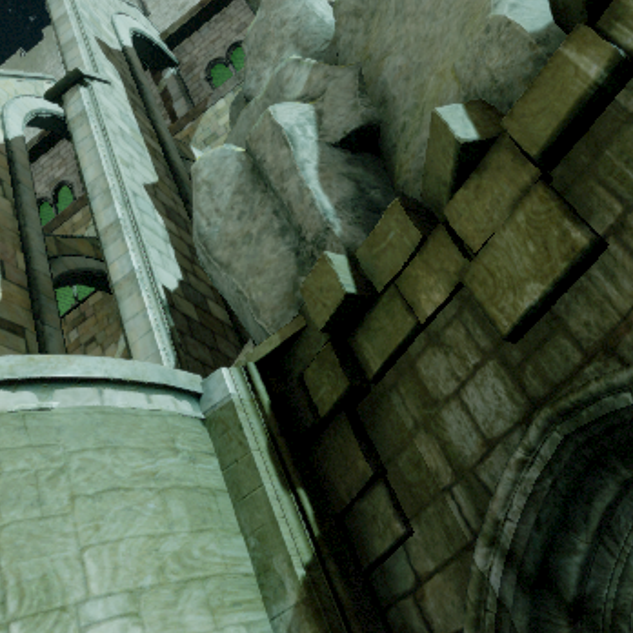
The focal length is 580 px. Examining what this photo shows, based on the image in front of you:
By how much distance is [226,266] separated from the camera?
6929mm

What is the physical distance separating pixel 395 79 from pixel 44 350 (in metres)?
10.2

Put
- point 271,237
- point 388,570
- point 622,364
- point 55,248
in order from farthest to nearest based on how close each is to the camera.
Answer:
1. point 55,248
2. point 271,237
3. point 388,570
4. point 622,364

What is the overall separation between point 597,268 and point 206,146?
58.3 feet

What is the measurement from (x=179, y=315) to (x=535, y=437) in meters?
6.64

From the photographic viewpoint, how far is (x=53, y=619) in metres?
3.76

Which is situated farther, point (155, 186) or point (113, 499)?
point (155, 186)

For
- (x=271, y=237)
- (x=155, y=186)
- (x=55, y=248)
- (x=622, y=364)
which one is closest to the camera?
(x=622, y=364)

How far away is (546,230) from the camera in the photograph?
153 inches

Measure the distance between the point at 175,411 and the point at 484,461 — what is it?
2.79 meters

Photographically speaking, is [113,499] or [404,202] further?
[404,202]

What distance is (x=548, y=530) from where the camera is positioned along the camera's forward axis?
3749 mm

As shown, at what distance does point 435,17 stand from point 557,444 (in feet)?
14.0

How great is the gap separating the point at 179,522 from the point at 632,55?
4637mm

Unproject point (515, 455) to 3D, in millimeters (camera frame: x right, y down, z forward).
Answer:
(1407, 982, 3863)

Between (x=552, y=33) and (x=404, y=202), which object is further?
(x=404, y=202)

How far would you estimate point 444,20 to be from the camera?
5520 millimetres

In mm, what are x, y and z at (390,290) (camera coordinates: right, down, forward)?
(684, -225, 5173)

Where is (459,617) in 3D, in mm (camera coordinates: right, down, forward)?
(1097, 2312, 4194)

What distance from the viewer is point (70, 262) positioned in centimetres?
1697

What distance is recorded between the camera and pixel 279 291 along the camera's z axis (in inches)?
248

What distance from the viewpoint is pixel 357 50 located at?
7.46 meters

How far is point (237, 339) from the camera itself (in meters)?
10.7
